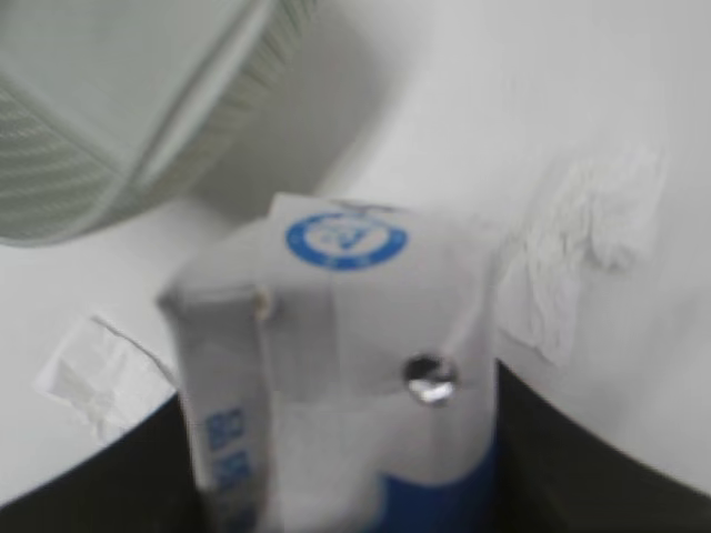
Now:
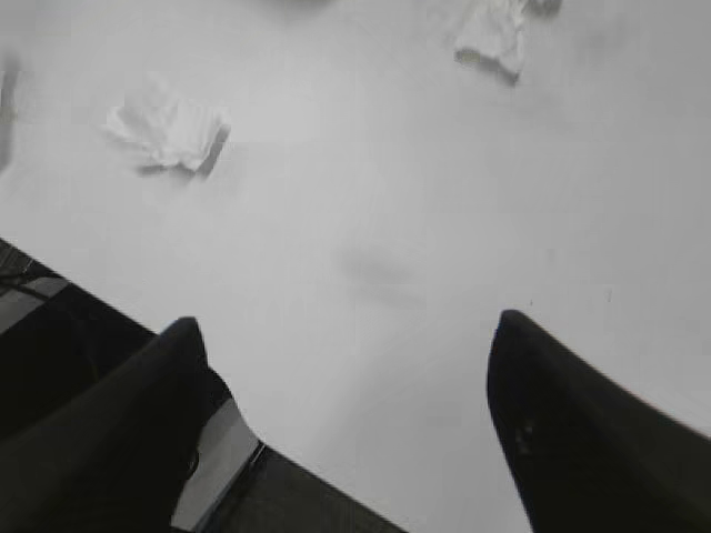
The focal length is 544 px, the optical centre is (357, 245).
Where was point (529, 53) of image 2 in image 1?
[585, 322]
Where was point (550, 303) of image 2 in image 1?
out of view
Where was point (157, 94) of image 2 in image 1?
[100, 339]
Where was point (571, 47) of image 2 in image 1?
[648, 318]
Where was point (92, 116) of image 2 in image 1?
[29, 353]
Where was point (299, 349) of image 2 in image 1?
out of view
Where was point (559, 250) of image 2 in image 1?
out of view
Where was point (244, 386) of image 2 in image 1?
out of view
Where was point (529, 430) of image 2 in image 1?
on the gripper
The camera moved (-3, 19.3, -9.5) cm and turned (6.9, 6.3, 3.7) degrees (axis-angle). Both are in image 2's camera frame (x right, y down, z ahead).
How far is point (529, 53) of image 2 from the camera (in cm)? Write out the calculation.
In image 1: (585, 322)
Lens distortion: small
Without the rotation = (585, 322) rotated by (-6.9, -6.3, -3.7) degrees = (528, 373)
Disparity in y = 373 − 53 = 320 px
Pixels from centre = 373 − 245 = 128 px
Depth = (focal length × move down − pixels from centre × move ahead) ÷ disparity = (544 × 19.3 − 128 × (-9.5)) ÷ 320 = (10499.2 − (-1216)) ÷ 320 = 11715.2 ÷ 320 = 36.6 cm
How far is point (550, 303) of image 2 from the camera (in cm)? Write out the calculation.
In image 1: out of view, so can't triangulate
Estimated depth ≈ 36.7 cm
